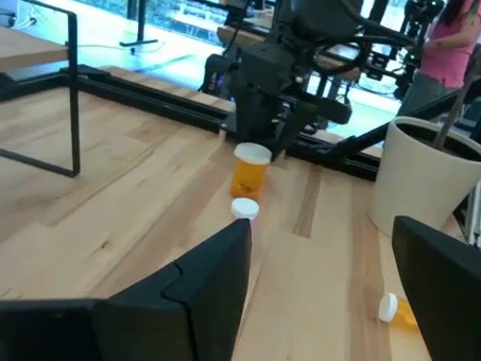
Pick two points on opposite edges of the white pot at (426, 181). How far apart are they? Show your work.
Actual size ≈ 11.2 cm
Edge pixels: (379, 171), (468, 192)
Apparent size = √((468 − 379)² + (192 − 171)²) = 91 px
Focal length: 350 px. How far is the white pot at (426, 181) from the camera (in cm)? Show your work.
Depth = focal length × actual size ÷ apparent size = 350 × 11.2 ÷ 91 = 43.1 cm
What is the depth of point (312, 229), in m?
0.43
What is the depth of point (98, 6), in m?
4.16
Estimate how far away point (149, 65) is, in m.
3.36
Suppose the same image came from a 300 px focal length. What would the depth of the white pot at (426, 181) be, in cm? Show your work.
Depth = focal length × actual size ÷ apparent size = 300 × 11.2 ÷ 91 = 36.9 cm
